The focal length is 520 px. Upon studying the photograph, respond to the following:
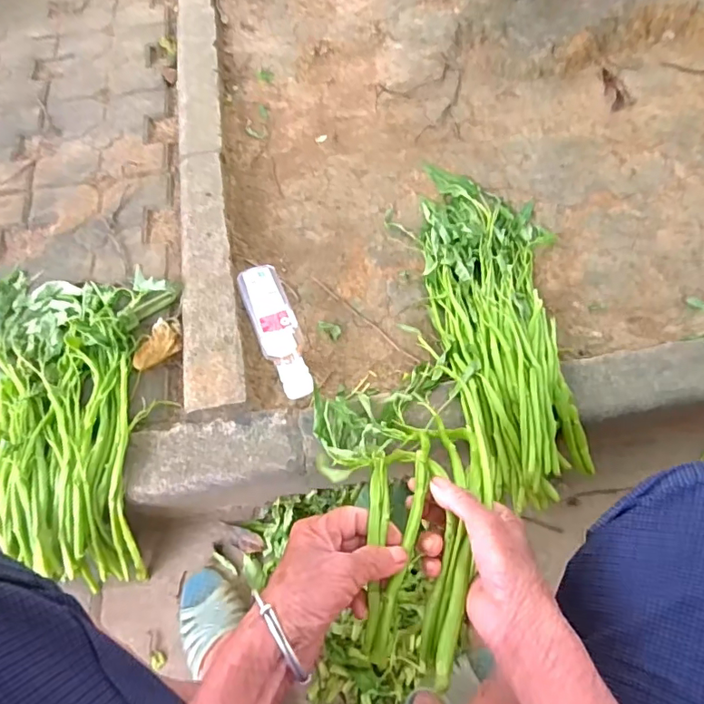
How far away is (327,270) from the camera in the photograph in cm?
82.8

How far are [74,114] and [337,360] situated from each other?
30.25 inches

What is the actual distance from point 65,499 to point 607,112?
1129mm

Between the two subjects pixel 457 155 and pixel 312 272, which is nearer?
pixel 312 272

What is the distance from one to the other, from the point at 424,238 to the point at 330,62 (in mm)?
537

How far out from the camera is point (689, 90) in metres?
1.025

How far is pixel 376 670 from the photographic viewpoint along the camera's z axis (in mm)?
633

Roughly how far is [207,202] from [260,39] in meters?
0.528

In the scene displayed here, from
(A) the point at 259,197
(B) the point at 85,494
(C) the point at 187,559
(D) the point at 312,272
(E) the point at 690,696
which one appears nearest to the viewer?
(E) the point at 690,696

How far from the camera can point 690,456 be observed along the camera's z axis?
0.765 metres

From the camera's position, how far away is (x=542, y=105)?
101.2 centimetres

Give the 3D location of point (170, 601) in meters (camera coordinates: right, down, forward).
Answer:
(-0.241, 0.330, 0.684)

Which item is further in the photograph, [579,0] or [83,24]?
[83,24]

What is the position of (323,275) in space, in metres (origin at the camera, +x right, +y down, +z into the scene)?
(-0.046, -0.122, 0.825)

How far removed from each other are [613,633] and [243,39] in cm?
126.0

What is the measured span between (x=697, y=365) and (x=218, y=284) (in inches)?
26.83

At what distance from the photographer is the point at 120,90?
1.068m

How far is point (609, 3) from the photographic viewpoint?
1048 millimetres

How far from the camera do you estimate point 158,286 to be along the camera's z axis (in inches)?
30.55

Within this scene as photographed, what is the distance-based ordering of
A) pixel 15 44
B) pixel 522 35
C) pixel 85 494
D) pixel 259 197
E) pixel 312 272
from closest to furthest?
pixel 85 494 → pixel 312 272 → pixel 259 197 → pixel 522 35 → pixel 15 44

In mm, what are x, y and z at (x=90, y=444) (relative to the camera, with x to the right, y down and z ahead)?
(-332, 118, 654)

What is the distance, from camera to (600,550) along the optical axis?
38.1 cm
